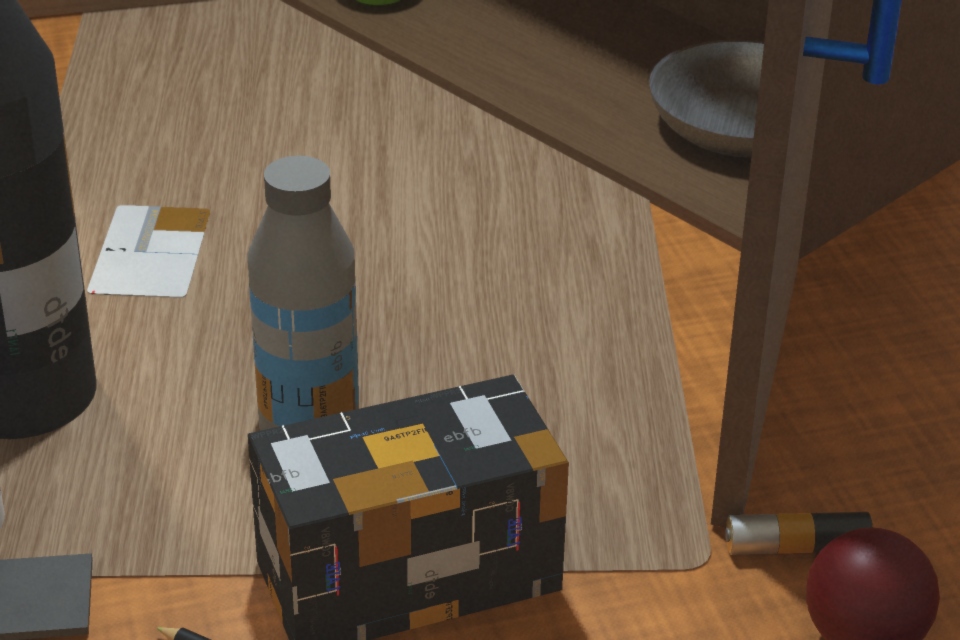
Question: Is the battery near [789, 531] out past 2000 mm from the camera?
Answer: no

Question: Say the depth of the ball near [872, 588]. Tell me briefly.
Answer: Close to 832 mm.

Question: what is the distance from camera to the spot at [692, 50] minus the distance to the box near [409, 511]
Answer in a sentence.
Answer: The spot at [692, 50] is farther by 389 mm.

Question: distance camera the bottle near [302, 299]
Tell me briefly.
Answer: 914 mm from the camera.

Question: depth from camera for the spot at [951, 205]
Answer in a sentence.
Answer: It's 1156 mm away.

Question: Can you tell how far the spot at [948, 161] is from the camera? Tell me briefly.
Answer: About 1187 mm.

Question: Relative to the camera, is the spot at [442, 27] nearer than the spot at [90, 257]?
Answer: no

